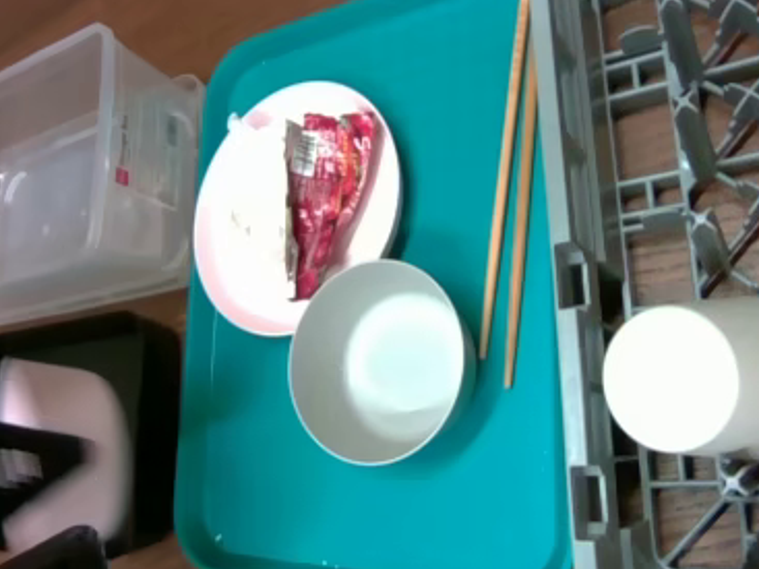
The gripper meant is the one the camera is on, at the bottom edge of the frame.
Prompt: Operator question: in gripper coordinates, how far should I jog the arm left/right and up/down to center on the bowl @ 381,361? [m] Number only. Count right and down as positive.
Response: [-0.027, 0.134]

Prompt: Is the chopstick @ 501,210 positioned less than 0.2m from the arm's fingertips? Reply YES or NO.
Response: NO.

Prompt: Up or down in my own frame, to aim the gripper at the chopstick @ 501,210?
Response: down

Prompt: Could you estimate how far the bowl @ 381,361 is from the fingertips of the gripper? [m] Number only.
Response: 0.343

